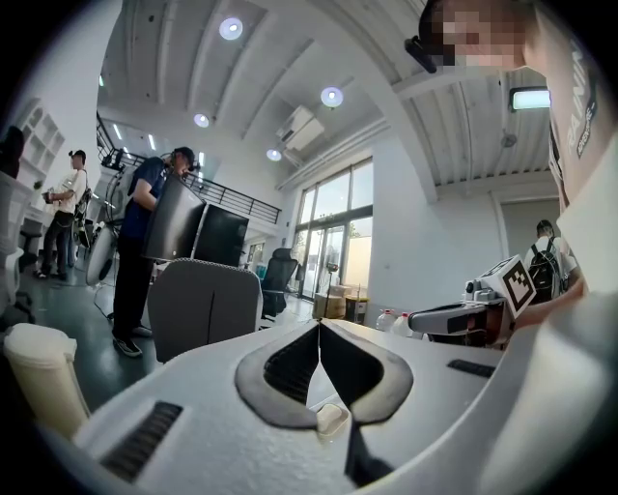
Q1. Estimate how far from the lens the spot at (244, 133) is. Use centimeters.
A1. about 481.1 centimeters

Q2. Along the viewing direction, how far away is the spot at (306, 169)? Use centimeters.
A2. about 493.5 centimeters

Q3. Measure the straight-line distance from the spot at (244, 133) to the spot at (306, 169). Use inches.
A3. about 125.2 inches

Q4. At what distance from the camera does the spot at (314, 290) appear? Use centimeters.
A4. about 418.5 centimeters

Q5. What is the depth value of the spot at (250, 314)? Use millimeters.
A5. about 490 millimeters

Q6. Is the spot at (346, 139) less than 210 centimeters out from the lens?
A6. no

